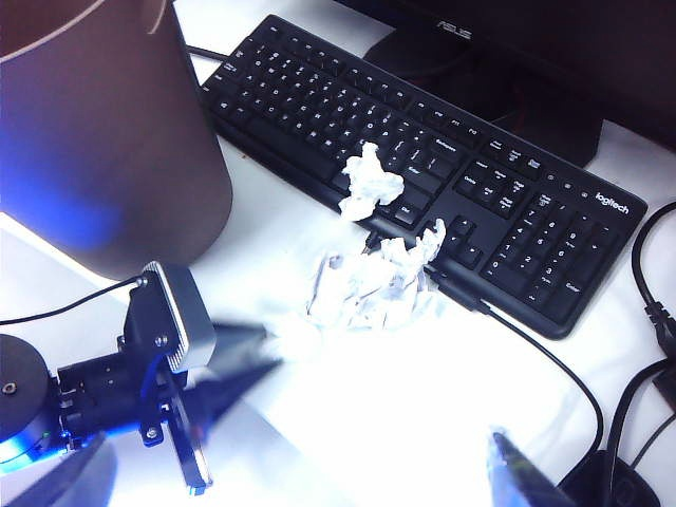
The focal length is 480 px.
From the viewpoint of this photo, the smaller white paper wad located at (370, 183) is 16.6 inches away.
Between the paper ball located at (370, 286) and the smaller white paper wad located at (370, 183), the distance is 3.6 inches.
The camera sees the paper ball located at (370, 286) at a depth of 16.8 inches.
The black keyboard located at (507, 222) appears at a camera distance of 16.8 inches.
